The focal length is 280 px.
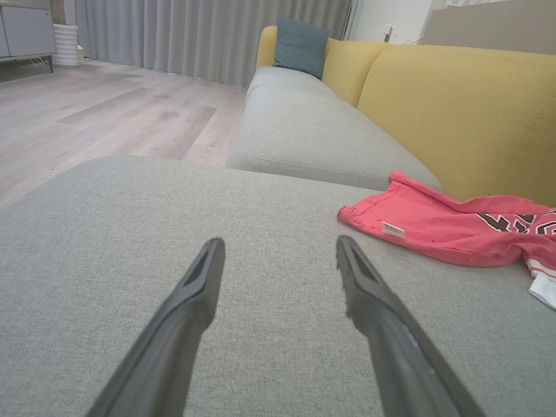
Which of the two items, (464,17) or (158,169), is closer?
(158,169)

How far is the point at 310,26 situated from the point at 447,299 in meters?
2.844

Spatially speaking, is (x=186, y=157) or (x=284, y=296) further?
(x=186, y=157)

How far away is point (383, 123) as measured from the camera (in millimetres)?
1239

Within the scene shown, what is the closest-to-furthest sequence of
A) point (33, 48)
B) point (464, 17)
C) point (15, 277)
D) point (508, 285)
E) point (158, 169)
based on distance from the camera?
point (15, 277) < point (508, 285) < point (158, 169) < point (464, 17) < point (33, 48)

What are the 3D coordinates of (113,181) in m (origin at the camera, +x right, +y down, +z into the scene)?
(-0.220, -0.036, 0.377)

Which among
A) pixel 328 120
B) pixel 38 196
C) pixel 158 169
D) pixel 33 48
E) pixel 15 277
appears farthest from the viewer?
pixel 33 48

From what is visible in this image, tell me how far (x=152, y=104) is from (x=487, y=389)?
2.362 m

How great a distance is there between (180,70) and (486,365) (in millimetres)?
3935

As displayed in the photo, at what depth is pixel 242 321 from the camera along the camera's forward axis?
0.219 metres

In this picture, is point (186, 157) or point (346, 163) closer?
point (346, 163)

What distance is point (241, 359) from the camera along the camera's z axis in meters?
0.195

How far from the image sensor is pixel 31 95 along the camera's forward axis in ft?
5.876

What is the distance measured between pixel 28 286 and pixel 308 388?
23.1cm

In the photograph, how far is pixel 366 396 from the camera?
18.9 cm

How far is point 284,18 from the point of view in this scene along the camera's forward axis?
8.285ft

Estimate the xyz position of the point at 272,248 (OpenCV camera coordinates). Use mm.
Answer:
(-6, 42, 297)

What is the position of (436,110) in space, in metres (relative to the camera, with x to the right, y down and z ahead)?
(0.496, -0.307, 0.884)

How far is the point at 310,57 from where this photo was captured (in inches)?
100.98

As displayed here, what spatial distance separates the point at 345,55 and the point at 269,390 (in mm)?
2199

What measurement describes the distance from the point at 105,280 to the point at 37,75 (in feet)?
9.726

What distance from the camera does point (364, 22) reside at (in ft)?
8.737

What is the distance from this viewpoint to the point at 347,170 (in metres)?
0.671
